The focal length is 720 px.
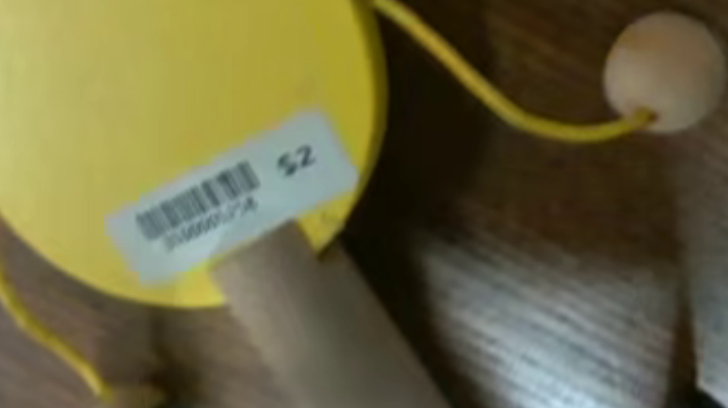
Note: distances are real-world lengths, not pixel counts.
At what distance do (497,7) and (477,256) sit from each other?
0.032 meters

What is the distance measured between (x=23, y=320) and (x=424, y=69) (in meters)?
0.065

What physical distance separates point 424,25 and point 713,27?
3.3 centimetres

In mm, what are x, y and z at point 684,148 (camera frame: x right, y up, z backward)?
(38, 7, -83)

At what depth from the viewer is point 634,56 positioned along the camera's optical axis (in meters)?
0.074

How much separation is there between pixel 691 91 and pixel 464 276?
3.6cm

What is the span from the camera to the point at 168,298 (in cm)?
8.9

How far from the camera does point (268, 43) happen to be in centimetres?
7.6

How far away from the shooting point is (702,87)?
74 millimetres

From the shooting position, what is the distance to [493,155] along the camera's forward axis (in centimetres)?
8.7

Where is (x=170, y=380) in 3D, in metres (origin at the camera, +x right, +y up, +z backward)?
(-0.027, -0.025, -0.106)

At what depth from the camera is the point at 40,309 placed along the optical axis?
4.13 inches

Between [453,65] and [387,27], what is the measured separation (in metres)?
0.010

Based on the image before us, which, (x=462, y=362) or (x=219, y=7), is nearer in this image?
(x=219, y=7)

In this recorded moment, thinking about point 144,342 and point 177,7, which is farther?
point 144,342

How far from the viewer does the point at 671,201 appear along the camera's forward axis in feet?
0.280

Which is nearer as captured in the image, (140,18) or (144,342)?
(140,18)

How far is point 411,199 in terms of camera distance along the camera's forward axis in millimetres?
90

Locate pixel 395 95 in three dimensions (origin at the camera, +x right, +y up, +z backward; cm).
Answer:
(0.4, 1.3, -8.6)

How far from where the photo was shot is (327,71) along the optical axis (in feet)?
0.251
